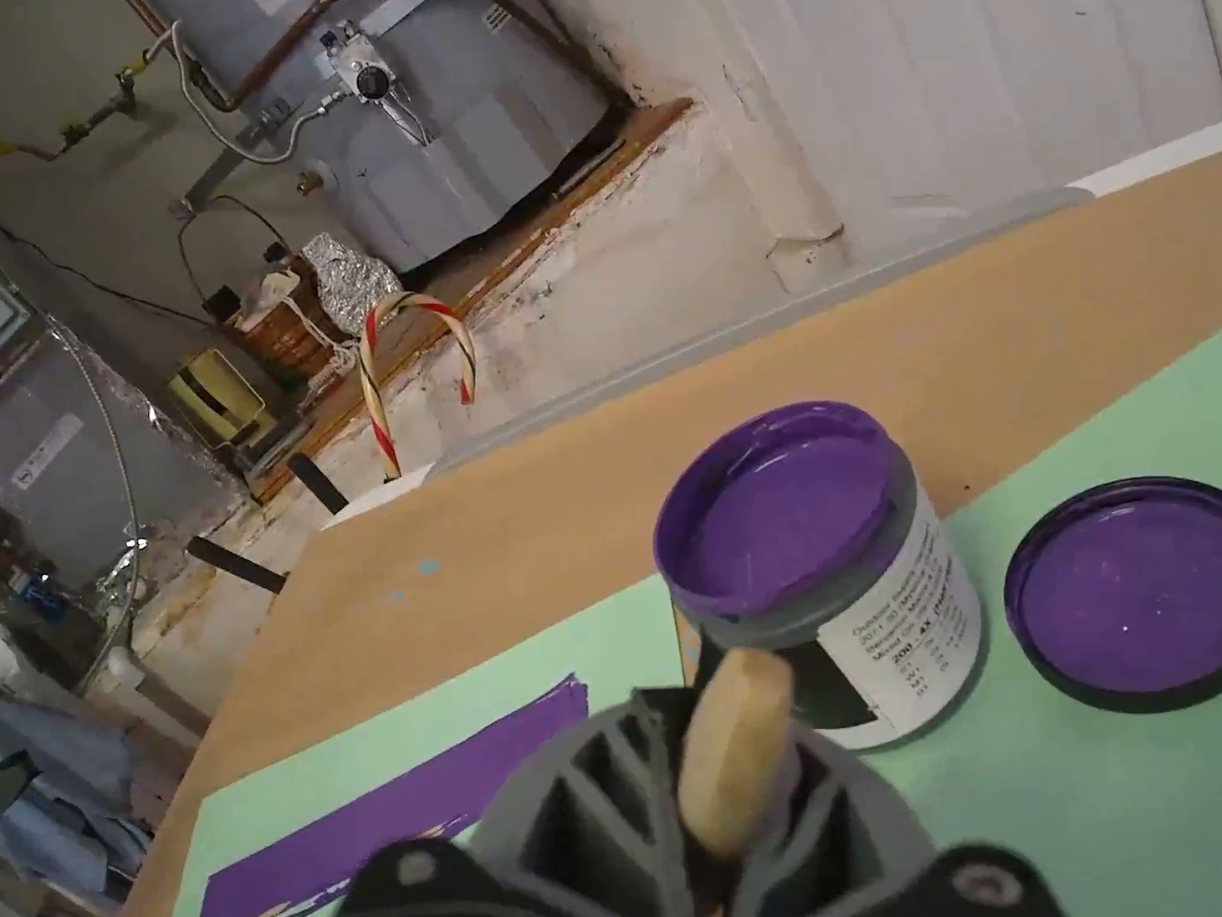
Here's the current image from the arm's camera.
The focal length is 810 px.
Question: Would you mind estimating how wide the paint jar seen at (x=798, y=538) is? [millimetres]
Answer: 67mm

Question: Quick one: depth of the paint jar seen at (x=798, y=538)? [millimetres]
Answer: 214mm

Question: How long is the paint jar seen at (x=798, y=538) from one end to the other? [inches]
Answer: 3.9in

